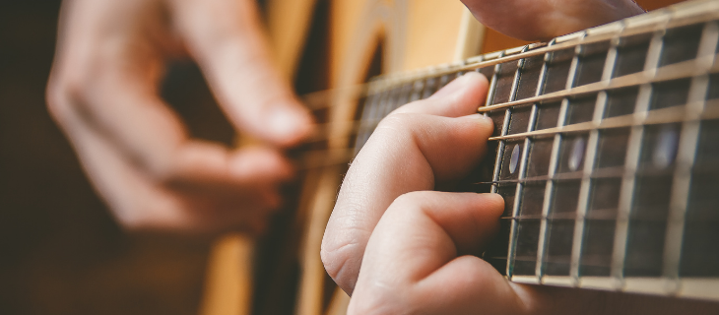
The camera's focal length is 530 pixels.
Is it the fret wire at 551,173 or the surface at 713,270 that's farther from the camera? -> fret wire at 551,173
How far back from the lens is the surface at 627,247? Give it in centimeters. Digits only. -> 9.8
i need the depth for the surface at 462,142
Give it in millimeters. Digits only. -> 134
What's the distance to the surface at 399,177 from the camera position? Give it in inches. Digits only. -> 5.3
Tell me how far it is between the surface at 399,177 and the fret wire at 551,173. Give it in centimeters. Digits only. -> 3.7
